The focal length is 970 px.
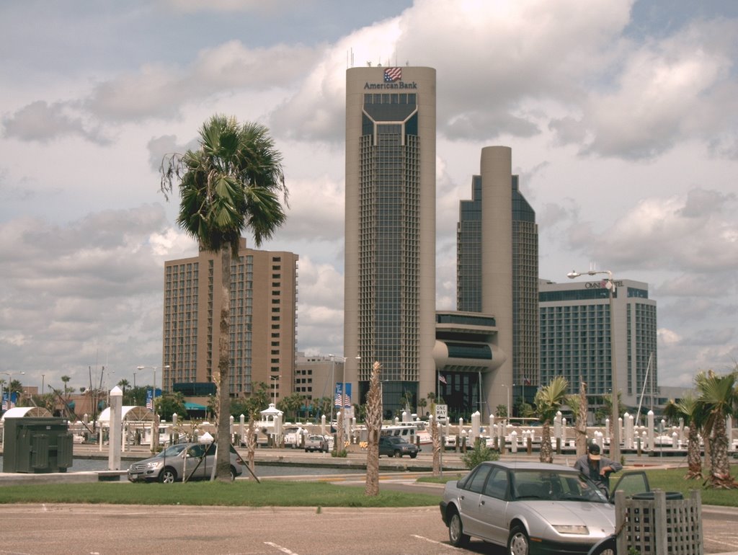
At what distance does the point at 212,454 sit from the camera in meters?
32.1

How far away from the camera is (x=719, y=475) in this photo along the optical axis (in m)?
29.1

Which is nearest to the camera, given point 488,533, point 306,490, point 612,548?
point 612,548

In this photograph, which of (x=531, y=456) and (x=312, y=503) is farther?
(x=531, y=456)

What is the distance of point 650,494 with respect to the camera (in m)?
12.0

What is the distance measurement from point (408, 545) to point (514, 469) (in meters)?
2.37

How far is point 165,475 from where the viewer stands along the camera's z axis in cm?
3089

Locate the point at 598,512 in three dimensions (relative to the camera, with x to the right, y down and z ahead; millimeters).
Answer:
(3371, 3446, 14320)

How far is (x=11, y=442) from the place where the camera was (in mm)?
30453

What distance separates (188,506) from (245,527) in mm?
3857

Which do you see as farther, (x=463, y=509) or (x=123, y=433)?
(x=123, y=433)

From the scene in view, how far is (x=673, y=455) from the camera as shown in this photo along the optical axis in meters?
74.2

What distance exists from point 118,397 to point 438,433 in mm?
12947

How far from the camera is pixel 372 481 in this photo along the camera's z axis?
79.6 ft

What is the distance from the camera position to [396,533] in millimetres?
18172

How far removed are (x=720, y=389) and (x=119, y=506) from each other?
57.3ft

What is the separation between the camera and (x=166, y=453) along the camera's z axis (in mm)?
31797

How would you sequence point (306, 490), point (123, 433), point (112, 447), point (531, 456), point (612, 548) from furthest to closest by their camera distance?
point (123, 433)
point (531, 456)
point (112, 447)
point (306, 490)
point (612, 548)

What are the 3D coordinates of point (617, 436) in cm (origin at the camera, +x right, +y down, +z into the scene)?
(963, 616, 3781)

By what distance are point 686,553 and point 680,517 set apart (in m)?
0.43

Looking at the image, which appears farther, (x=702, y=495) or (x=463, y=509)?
(x=702, y=495)

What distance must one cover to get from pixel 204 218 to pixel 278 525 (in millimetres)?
12035

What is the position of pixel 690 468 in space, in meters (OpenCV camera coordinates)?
(10.78, 6.41, 32.66)
